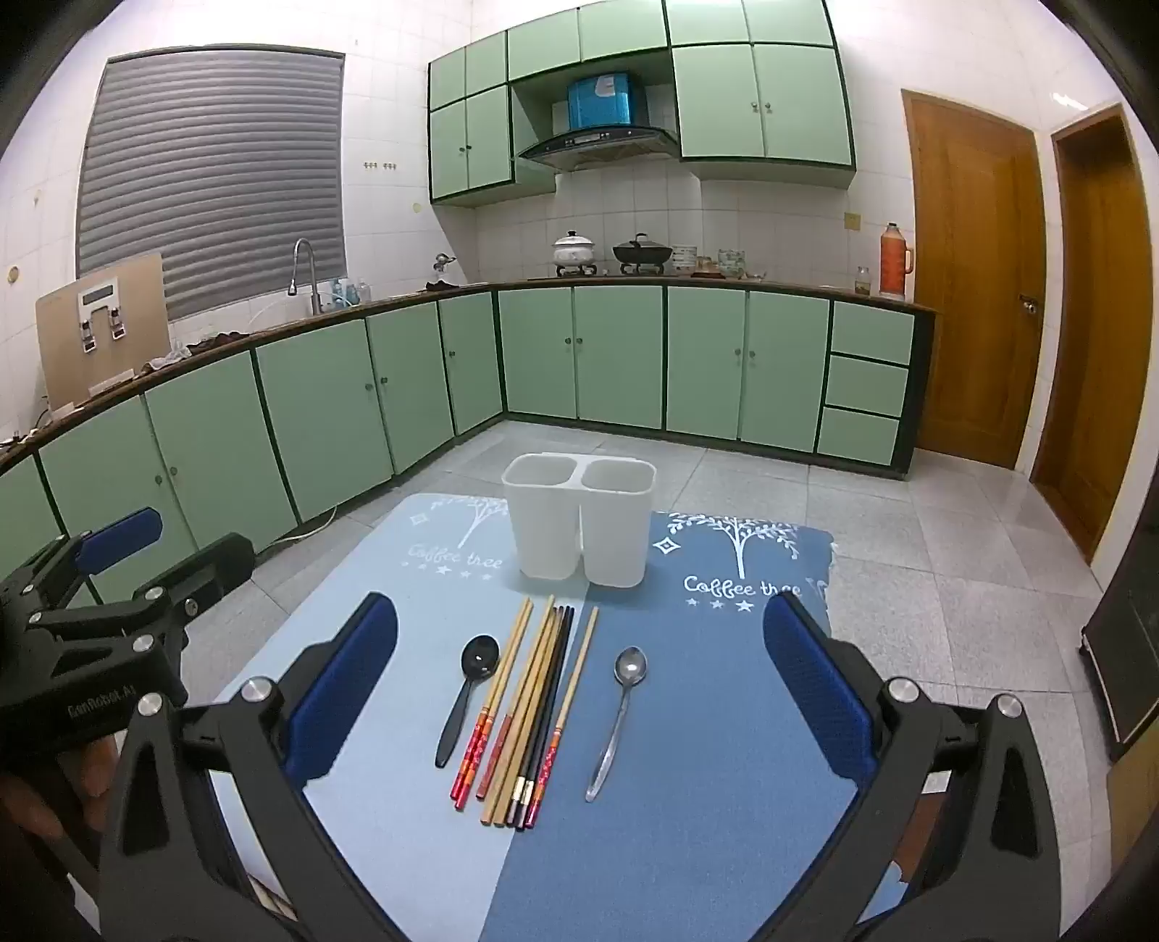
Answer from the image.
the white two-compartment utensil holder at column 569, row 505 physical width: 5.7 in
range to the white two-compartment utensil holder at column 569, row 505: 17.4 in
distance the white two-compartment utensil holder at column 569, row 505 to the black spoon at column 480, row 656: 6.7 in
